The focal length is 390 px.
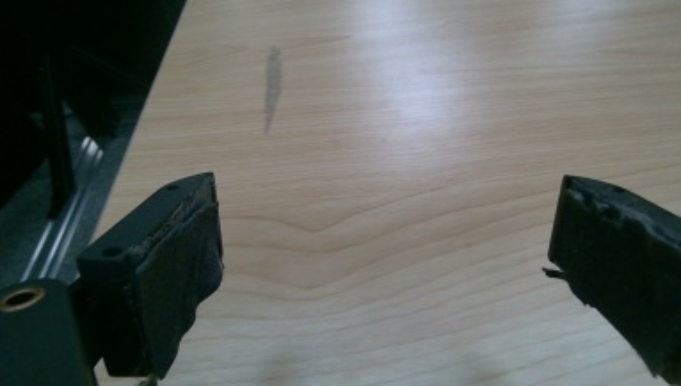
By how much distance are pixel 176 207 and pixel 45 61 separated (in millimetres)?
1055

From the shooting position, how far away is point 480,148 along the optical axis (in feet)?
0.598

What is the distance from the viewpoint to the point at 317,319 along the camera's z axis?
0.131 m

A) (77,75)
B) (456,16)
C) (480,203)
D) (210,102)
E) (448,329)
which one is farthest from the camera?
(77,75)

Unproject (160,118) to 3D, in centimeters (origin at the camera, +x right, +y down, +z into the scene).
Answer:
(-9.9, -4.1, 21.2)

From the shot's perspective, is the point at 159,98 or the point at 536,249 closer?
the point at 536,249

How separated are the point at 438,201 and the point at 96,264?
12.9 centimetres

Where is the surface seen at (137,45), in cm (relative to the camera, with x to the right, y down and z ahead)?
(-59.0, -43.0, 112.2)

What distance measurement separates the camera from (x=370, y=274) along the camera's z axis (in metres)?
0.141

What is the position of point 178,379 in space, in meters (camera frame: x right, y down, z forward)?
(-0.050, 0.058, 0.121)

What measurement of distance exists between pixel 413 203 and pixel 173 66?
0.604 ft

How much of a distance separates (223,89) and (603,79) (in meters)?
0.220

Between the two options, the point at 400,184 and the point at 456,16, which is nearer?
the point at 400,184

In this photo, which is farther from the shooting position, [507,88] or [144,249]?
[507,88]

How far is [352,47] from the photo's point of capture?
253 mm

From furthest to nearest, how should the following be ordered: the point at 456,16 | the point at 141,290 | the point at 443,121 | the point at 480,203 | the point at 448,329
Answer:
the point at 456,16 → the point at 443,121 → the point at 480,203 → the point at 448,329 → the point at 141,290

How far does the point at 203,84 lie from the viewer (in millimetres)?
233

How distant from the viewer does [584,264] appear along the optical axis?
8.6 centimetres

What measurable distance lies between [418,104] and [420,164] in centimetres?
4.7

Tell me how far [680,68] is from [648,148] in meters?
0.085

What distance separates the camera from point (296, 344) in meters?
0.126

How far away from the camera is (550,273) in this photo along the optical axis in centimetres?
13.5

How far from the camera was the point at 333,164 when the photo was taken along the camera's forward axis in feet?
0.592
